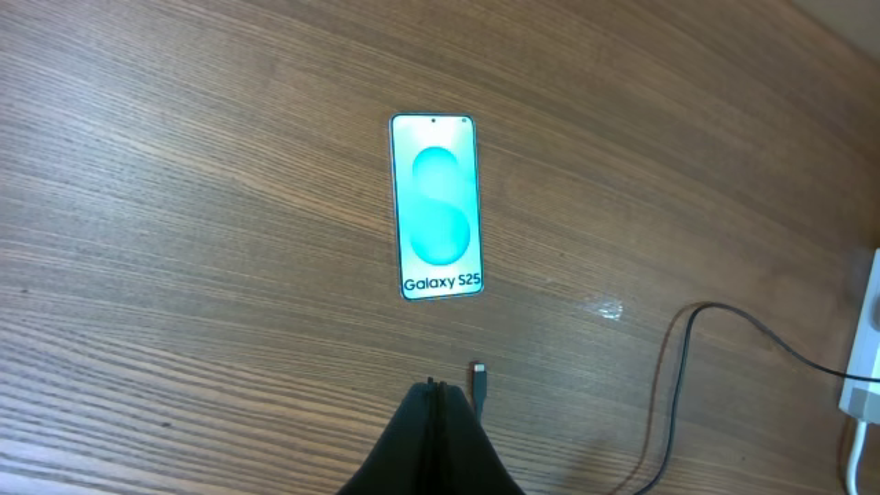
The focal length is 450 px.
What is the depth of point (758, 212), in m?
0.473
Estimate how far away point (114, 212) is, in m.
0.293
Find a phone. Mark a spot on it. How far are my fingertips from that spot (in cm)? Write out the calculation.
Where the fingertips would meet: at (436, 406), depth ≈ 9.5 cm
Phone: at (432, 136), depth ≈ 35.2 cm
Ahead = object depth - fingertip depth = 35.2 - 9.5 = 25.7 cm
Right of the fingertips ≈ -0.5 cm
Down from the fingertips ≈ -12.2 cm
Straight-line distance = √(ahead² + right² + down²) = √(25.7² + (-0.5)² + (-12.2)²) = 28.5 cm
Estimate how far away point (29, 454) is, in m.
0.282
